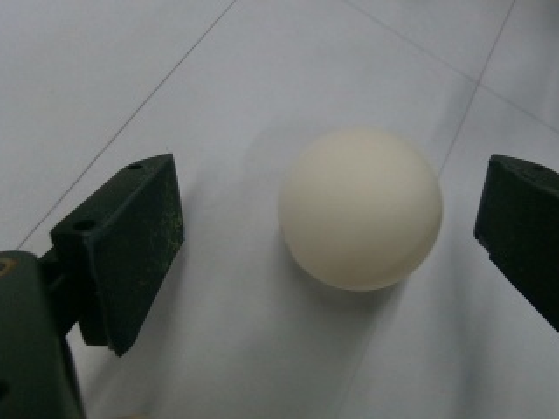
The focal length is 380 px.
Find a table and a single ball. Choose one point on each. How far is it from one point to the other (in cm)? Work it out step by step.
Table: at (110, 79), depth ~ 11.4 cm
Single ball: at (360, 208), depth ~ 7.7 cm
Gap in the image plane ~ 8.0 cm
Depth gap = 11.4 - 7.7 = 3.7 cm
Straight-line distance = sqrt(gap in the image plane**2 + depth gap**2) = sqrt(8.0**2 + 3.7**2) = 8.8 cm
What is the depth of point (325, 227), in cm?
7.9
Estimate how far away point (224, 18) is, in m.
0.130
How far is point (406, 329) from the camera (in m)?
0.110
